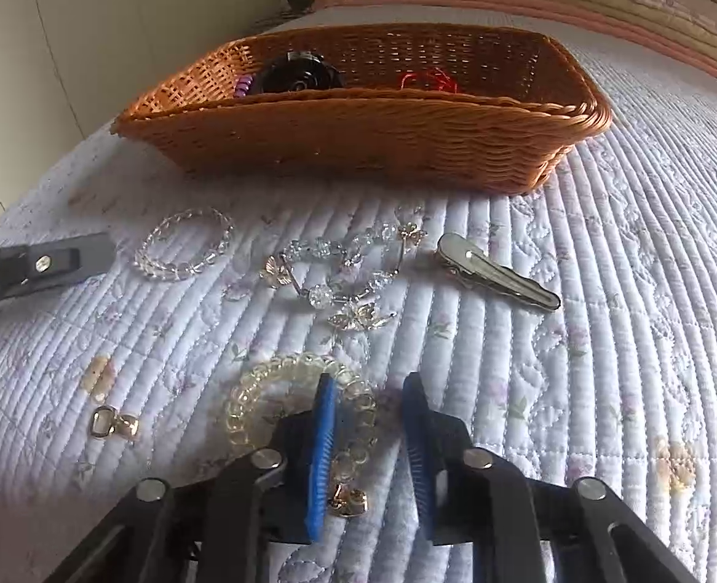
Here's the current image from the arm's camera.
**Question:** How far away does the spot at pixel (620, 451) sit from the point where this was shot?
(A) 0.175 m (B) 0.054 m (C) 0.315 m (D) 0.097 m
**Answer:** D

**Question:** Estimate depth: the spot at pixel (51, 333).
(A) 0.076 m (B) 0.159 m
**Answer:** B

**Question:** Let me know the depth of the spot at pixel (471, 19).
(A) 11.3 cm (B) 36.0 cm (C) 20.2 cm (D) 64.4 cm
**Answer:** D

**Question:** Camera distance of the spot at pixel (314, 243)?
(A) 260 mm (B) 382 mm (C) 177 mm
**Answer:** C

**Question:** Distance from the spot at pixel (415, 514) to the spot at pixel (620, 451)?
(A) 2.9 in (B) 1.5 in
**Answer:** A

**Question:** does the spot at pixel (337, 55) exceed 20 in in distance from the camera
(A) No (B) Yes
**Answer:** A

